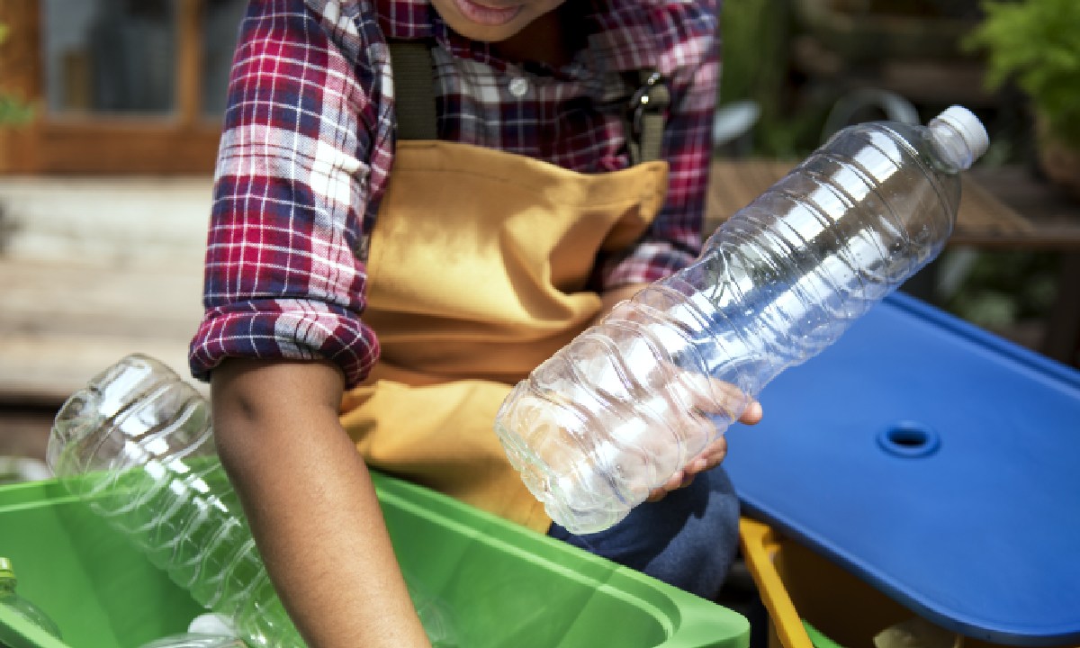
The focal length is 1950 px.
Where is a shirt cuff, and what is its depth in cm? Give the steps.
Pixel: (283, 336)
Endpoints: (196, 334), (376, 340)
Size in the image = √((376 - 196)² + (340 - 334)²) = 180 px
Real size ≈ 9.3 cm
Depth = focal length × real size / size in the image = 1950 × 9.3 / 180 = 100.8 cm
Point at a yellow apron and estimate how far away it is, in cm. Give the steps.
Pixel: (481, 306)
Endpoints: (406, 477), (535, 160)
Size in the image = √((535 - 406)² + (477 - 160)²) = 342 px
Real size ≈ 20.1 cm
Depth = focal length × real size / size in the image = 1950 × 20.1 / 342 = 114.6 cm
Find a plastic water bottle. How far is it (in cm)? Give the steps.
Pixel: (736, 318)
Endpoints: (529, 486), (974, 119)
Size in the image = √((974 - 529)² + (486 - 119)²) = 577 px
Real size ≈ 34.7 cm
Depth = focal length × real size / size in the image = 1950 × 34.7 / 577 = 117.3 cm
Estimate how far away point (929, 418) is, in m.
1.238
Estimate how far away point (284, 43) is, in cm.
103.6
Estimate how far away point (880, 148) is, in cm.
118.3
